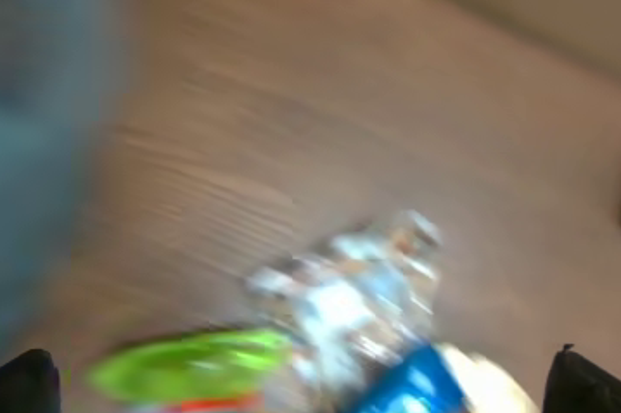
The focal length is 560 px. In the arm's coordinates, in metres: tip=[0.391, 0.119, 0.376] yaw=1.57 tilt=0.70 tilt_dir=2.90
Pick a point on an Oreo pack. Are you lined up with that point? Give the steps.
Oreo pack: pixel (405, 408)
Going straight down, the gripper lands at: (198, 323)
Gap right in the image ≈ 0.153 m
Gap up in the image ≈ -0.060 m
Image right, in the arm's axes = (cos(yaw), sin(yaw)) = (cos(1.57), sin(1.57)) = (0.001, 1.000)
Image up, in the arm's axes = (-sin(yaw), cos(yaw)) = (-1.000, 0.001)
Move = gap right × image right + gap up × image up = 0.153 × (0.001, 1.000) + (-0.060) × (-1.000, 0.001) = (0.060, 0.153) m
New position = tip + move = (0.391, 0.119) + (0.060, 0.153) = (0.451, 0.272) m
Length of the move = √(0.060² + 0.153²) = 0.164 m
Lined up (within 0.02 m)? 0.164 ≥ 0.02, so no
